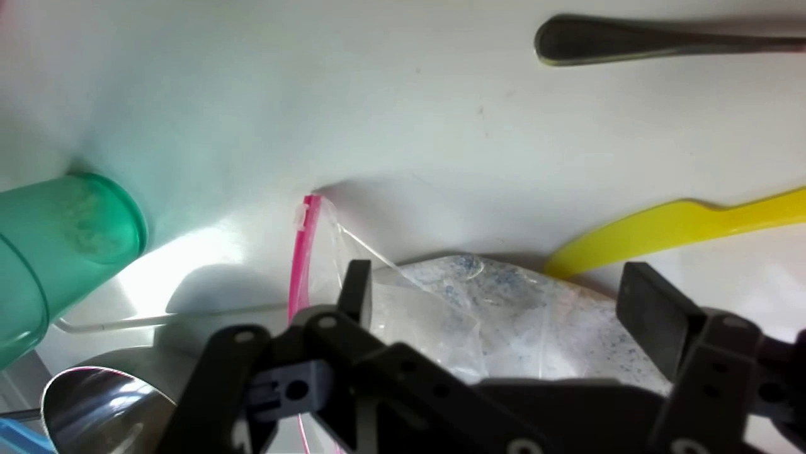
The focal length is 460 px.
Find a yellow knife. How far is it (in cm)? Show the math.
Position in the image: (667, 237)
Opposite edges: (669, 202), (679, 246)
Apparent size = sqrt((679 - 669)^2 + (246 - 202)^2) = 45 px
True size ≈ 2.3 cm
Depth = focal length * true size / apparent size = 460 * 2.3 / 45 = 23.5 cm
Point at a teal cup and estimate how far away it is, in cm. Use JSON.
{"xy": [68, 246], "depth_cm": 23.7}
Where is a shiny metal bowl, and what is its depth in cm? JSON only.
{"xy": [107, 410], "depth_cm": 30.6}
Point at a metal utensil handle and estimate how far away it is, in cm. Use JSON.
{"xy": [630, 40], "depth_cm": 19.2}
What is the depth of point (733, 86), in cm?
19.3
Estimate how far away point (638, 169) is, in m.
0.215
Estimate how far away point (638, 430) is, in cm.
8.3
